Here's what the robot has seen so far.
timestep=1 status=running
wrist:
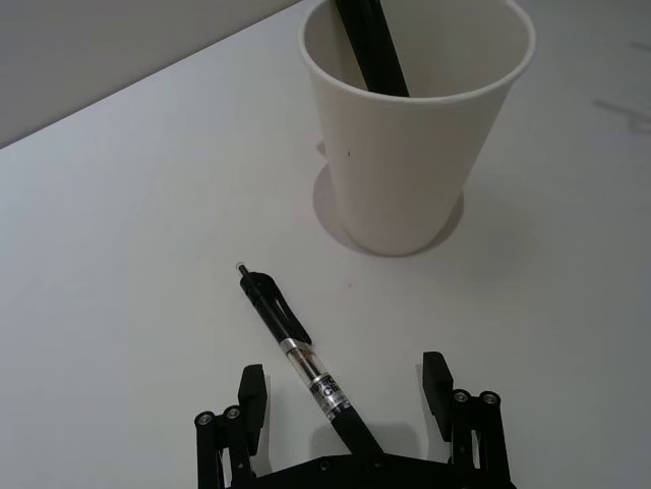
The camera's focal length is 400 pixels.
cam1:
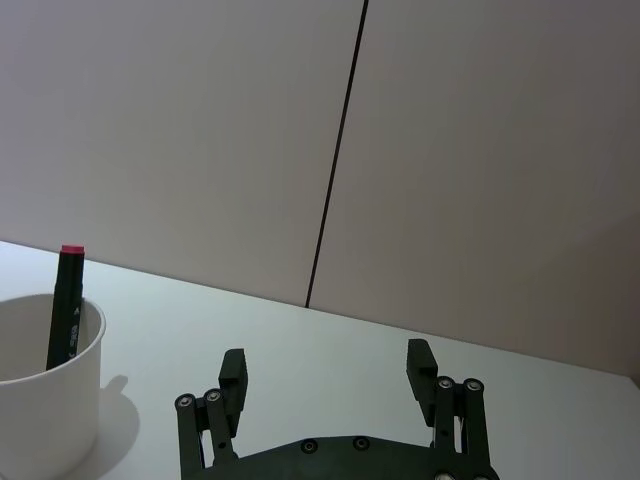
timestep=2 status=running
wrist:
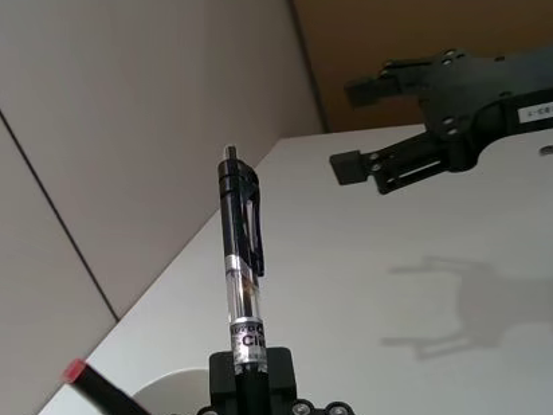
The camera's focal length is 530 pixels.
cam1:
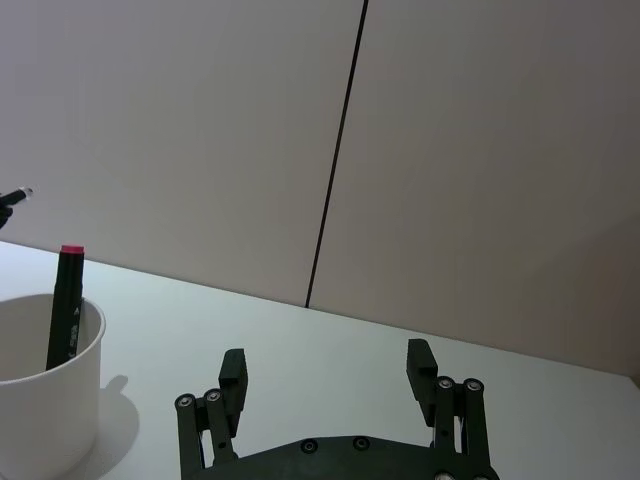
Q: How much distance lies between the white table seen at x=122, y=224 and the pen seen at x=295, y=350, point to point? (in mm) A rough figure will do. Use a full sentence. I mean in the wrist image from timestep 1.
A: The pen seen at x=295, y=350 lies at a distance from the white table seen at x=122, y=224 of about 135 millimetres.
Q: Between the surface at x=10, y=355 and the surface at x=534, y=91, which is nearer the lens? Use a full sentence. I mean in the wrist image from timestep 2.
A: In the comparison between the surface at x=534, y=91 and the surface at x=10, y=355, the closer to the camera is the surface at x=534, y=91.
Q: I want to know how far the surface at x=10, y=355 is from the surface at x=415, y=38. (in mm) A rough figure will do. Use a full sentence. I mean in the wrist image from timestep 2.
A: The vector from the surface at x=10, y=355 to the surface at x=415, y=38 has a length of 703 millimetres.
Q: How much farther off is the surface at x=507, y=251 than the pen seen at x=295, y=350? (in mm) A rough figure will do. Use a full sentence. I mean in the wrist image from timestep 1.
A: How much farther the surface at x=507, y=251 is than the pen seen at x=295, y=350 from the camera: 43 millimetres.
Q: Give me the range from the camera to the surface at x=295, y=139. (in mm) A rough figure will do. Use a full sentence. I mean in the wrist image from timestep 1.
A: Relative to the camera, the surface at x=295, y=139 sits at a depth of 283 millimetres.
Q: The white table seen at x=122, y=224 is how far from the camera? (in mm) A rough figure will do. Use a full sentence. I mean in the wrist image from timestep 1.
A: Along the camera's viewing axis, the white table seen at x=122, y=224 is 242 millimetres out.
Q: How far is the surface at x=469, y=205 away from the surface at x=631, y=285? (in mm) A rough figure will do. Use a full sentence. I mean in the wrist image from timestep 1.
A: The surface at x=631, y=285 lies at a distance from the surface at x=469, y=205 of about 98 millimetres.
